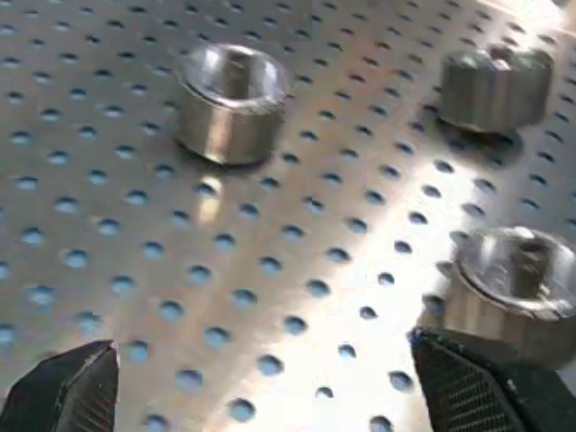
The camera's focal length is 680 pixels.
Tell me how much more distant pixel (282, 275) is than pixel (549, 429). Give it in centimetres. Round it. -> 12
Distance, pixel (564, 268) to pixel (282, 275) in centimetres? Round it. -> 7
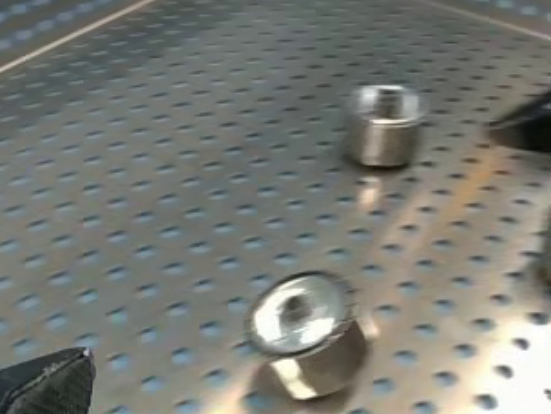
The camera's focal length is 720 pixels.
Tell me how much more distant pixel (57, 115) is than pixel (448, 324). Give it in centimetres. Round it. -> 10
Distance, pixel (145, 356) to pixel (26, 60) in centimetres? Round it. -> 23
